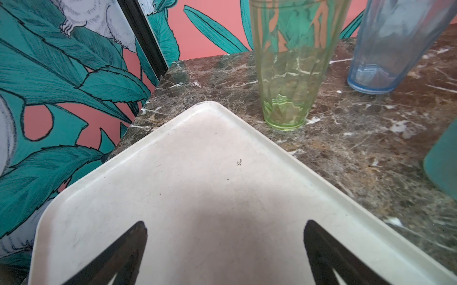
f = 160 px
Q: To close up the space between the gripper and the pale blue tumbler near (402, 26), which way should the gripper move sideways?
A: right
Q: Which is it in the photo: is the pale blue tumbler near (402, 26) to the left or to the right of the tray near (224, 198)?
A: right
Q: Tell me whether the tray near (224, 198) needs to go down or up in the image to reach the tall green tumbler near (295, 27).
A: up
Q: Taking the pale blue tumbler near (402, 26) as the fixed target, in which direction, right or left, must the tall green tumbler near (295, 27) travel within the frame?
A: right
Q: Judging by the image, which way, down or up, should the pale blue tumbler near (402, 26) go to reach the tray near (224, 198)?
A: down
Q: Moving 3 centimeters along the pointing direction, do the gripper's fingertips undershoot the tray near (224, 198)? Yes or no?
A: yes
